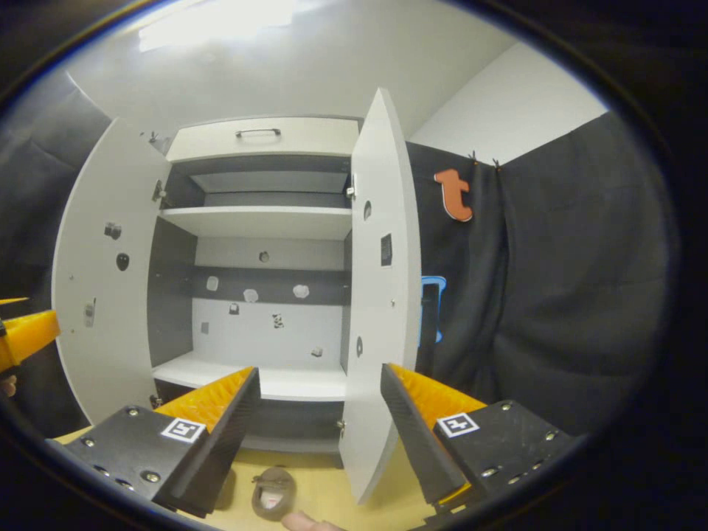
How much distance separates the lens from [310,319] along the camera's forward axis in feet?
2.250

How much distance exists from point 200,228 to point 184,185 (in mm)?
158

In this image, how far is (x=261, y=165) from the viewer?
529mm

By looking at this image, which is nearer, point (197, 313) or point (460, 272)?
point (197, 313)

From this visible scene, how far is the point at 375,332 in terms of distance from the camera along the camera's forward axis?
0.956 ft

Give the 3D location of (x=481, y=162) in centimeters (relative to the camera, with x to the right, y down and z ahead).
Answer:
(75.0, -65.1, 107.5)

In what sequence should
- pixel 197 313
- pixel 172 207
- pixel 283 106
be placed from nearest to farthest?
pixel 172 207 < pixel 197 313 < pixel 283 106

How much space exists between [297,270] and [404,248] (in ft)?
1.732

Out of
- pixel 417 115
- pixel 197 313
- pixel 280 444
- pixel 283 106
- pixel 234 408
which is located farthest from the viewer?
pixel 417 115

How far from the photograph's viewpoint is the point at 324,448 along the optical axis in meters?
0.405

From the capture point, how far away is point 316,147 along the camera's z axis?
49.9cm

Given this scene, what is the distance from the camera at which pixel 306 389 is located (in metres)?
0.448

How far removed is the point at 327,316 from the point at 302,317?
77mm

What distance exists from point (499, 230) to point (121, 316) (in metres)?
1.364

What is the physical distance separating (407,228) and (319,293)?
525 mm

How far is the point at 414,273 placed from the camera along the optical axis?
21.5 centimetres

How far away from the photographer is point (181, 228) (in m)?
0.533

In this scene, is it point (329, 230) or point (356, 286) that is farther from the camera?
point (329, 230)

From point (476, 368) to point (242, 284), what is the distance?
41.29 inches

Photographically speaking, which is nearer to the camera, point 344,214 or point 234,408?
point 234,408

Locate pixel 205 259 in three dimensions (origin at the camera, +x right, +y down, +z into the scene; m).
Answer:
(-0.476, -0.023, 0.651)

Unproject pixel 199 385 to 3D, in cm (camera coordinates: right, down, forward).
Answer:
(-32.4, 29.9, 36.6)

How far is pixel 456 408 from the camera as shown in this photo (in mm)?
86
